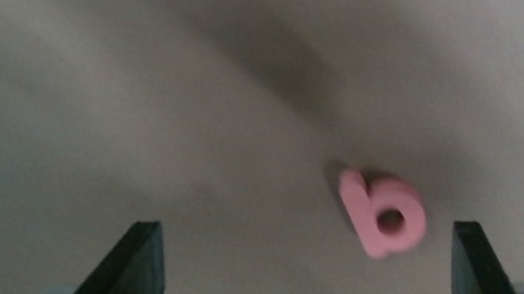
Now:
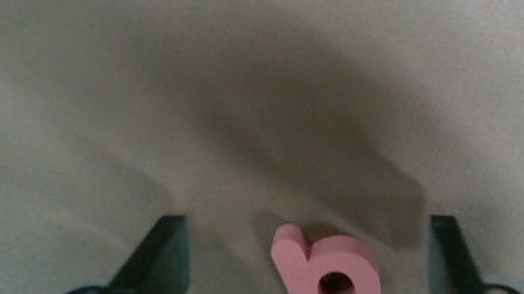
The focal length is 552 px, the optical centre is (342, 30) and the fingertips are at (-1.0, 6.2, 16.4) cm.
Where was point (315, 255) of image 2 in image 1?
[374, 195]
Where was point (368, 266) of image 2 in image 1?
[415, 203]
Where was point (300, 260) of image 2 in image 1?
[362, 198]
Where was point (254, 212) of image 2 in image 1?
[323, 157]
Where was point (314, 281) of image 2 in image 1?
[373, 215]
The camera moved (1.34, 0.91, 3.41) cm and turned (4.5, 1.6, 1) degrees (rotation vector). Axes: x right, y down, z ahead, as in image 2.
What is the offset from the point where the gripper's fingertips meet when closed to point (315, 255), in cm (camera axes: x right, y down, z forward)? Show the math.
In image 1: (374, 195)
Lens distortion: small
Without the rotation = (374, 195) rotated by (-4.5, -1.6, -1) degrees = (363, 243)
Parallax in x = 363 − 315 = 48 px
Pixels from centre = 363 − 342 = 21 px
Depth = (focal length × move right − pixels from centre × move ahead) ÷ parallax = (552 × 1.34 − 21 × 3.41) ÷ 48 = (739.68 − 71.61) ÷ 48 = 668.07 ÷ 48 = 13.9 cm
Right of the camera = (x − centre x) × depth ÷ focal length = (315 − 342) × 13.9 ÷ 552 = -0.7 cm
Down from the camera = (y − centre y) × depth ÷ focal length = (255 − 30) × 13.9 ÷ 552 = 5.7 cm
Offset = (right, down, depth) − fingertips = (-0.7, 5.7, 13.9) − (-1.0, 6.2, 16.4) = (0.3, -0.5, -2.5) cm
Would the fingertips close on that exact spot? yes
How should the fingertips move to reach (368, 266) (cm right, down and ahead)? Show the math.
In image 1: (415, 203)
Lens distortion: small
Without the rotation = (415, 203) rotated by (-4.5, -1.6, -1) degrees = (405, 250)
Parallax in x = 405 − 368 = 37 px
Pixels from centre = 405 − 342 = 63 px
Depth = (focal length × move right − pixels from centre × move ahead) ÷ parallax = (552 × 1.34 − 63 × 3.41) ÷ 37 = (739.68 − 214.83) ÷ 37 = 524.85 ÷ 37 = 14.2 cm
Right of the camera = (x − centre x) × depth ÷ focal length = (368 − 342) × 14.2 ÷ 552 = 0.7 cm
Down from the camera = (y − centre y) × depth ÷ focal length = (266 − 30) × 14.2 ÷ 552 = 6.1 cm
Offset = (right, down, depth) − fingertips = (0.7, 6.1, 14.2) − (-1.0, 6.2, 16.4) = (1.7, -0.1, -2.2) cm
Would the fingertips close on that exact spot? yes
